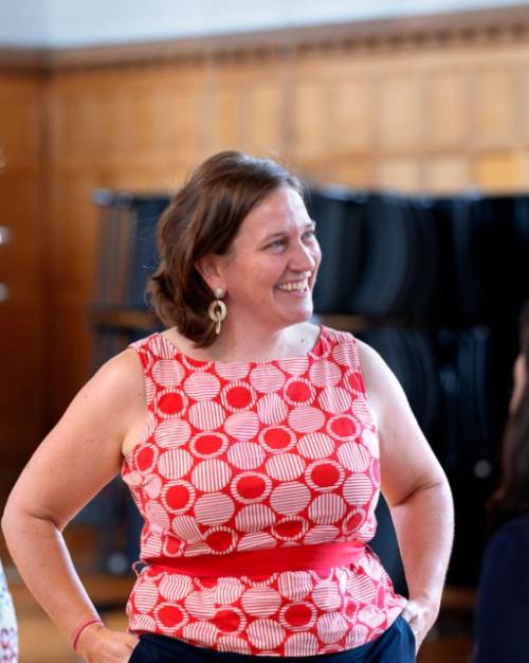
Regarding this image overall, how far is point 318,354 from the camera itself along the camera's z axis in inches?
176

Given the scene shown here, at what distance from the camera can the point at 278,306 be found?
4.32 m

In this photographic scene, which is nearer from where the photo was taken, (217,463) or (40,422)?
(217,463)

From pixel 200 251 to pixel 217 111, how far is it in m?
15.7

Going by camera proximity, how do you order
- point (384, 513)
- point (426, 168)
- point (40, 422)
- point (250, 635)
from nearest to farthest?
point (250, 635) → point (384, 513) → point (426, 168) → point (40, 422)

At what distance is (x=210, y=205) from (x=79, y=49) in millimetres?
16901

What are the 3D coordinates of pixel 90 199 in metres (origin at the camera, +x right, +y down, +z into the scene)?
(-1.42, -1.08, 21.28)

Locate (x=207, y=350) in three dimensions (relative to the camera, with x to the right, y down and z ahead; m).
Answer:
(-0.10, 0.03, 4.43)

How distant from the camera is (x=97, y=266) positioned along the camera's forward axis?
12.8m

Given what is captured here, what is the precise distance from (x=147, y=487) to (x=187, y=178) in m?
0.61

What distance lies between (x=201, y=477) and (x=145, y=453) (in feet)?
0.45

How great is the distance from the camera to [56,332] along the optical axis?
21.8 metres

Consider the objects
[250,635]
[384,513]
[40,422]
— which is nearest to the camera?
[250,635]

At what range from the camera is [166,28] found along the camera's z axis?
20.0 m

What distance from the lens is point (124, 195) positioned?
38.9 feet

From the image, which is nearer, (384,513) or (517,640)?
(517,640)

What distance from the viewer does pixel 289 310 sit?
14.1 feet

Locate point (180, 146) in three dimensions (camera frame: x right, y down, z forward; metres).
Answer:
(-0.66, -1.45, 20.47)

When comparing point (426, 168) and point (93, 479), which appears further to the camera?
point (426, 168)

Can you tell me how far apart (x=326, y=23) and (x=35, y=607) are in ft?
23.5

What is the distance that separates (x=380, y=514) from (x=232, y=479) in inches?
244

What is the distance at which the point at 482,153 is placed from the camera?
17.7 metres

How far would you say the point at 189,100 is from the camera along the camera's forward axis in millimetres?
20297
